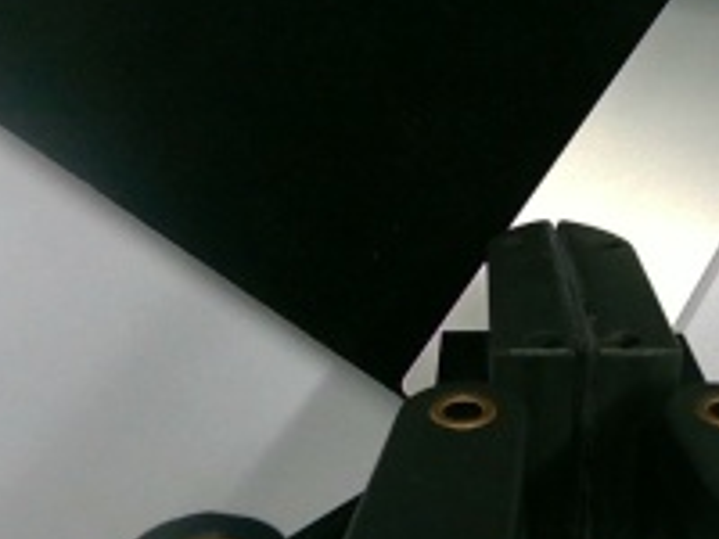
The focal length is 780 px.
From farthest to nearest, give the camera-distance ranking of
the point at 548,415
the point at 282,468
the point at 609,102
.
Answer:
the point at 609,102 → the point at 282,468 → the point at 548,415

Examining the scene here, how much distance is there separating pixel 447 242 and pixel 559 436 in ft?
0.159

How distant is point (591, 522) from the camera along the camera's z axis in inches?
3.05

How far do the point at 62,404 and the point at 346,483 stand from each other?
3.9 cm

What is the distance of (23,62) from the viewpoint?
128 millimetres

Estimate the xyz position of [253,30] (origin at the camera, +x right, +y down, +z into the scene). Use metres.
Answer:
(-0.016, -0.037, 0.131)

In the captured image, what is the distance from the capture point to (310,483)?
108 mm

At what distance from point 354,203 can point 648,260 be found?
47 mm

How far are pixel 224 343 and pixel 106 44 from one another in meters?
0.050

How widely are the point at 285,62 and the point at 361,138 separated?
0.056 ft

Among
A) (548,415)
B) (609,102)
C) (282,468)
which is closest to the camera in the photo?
(548,415)

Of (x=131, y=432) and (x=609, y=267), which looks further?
(x=131, y=432)

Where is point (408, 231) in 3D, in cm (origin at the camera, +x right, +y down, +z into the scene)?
(0.8, -0.6, 12.0)

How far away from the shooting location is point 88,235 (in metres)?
0.120

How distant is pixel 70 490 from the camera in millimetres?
108

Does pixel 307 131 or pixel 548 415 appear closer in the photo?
pixel 548 415

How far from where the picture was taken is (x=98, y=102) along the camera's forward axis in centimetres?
12.6

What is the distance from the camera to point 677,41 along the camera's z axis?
0.443 ft

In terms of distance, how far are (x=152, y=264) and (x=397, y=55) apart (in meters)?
0.050

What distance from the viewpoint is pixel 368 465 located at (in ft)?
0.359

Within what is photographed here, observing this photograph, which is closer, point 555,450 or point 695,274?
point 555,450

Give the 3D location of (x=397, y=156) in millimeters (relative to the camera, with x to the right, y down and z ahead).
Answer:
(6, -17, 124)

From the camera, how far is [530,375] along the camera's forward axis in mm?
75
